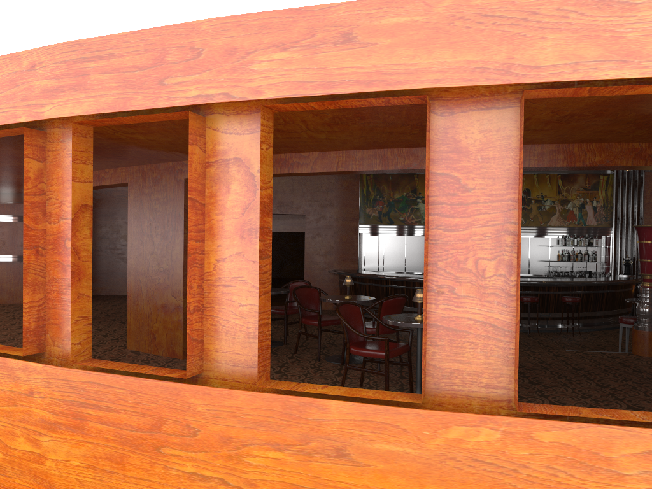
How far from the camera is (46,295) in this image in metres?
3.69

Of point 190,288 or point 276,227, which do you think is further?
point 276,227

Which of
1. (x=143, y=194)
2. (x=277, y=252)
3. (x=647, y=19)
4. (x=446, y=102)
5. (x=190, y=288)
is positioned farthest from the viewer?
(x=277, y=252)

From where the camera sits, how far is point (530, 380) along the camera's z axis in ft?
18.6

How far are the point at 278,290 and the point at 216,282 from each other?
4.17 m

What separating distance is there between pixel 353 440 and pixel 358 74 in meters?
1.73

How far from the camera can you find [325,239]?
47.7ft

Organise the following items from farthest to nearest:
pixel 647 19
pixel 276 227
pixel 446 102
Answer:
pixel 276 227 → pixel 446 102 → pixel 647 19

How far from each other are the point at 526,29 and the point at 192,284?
206 cm

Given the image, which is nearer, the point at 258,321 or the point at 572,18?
the point at 572,18

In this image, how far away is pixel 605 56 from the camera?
7.81ft

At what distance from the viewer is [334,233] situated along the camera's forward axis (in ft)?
47.6

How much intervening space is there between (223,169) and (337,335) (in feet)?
17.7

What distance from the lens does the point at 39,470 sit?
341 cm

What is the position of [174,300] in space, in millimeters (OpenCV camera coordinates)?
(-1734, 549, 6472)

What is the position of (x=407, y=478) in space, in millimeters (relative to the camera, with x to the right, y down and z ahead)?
(378, 1044, 2607)

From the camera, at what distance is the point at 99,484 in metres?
3.22

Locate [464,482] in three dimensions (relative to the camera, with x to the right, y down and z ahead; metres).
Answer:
(0.62, 1.04, 2.54)

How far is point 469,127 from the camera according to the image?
2724 mm

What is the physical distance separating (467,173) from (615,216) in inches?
506

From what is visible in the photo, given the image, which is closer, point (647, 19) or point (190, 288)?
point (647, 19)

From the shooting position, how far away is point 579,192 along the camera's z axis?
46.1ft

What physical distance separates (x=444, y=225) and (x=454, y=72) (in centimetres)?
71
